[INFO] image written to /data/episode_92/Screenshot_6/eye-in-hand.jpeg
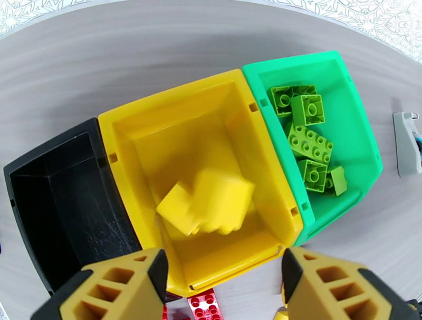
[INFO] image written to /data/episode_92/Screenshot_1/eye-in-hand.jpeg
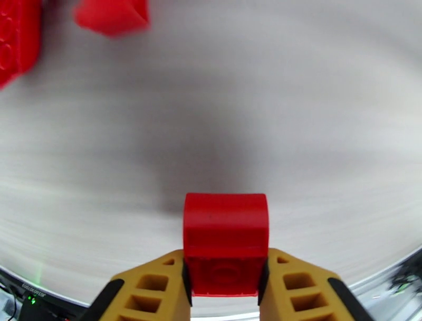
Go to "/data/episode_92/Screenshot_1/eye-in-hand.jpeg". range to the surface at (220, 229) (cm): 7.4
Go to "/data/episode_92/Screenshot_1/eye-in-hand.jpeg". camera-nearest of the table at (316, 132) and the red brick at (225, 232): red brick
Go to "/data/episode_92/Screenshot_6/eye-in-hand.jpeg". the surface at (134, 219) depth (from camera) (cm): 14.2
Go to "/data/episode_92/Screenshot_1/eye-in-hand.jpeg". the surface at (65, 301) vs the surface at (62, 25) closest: surface at (62, 25)
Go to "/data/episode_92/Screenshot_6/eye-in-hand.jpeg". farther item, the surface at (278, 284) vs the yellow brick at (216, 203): surface at (278, 284)
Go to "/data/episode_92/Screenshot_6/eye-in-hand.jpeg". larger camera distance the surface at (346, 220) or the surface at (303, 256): surface at (346, 220)
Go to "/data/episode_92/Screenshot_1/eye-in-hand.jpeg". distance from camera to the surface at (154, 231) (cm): 12.0
